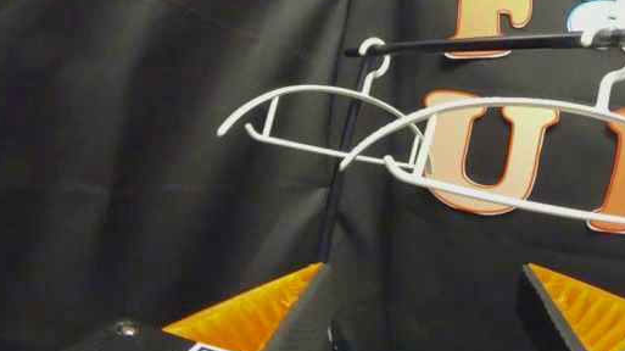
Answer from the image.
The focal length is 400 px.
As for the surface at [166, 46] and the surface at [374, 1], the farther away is the surface at [374, 1].
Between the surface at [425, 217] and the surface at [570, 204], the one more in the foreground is the surface at [570, 204].
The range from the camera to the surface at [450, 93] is 86.1 centimeters.
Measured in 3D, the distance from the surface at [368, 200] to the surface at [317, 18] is 56.0 centimeters.
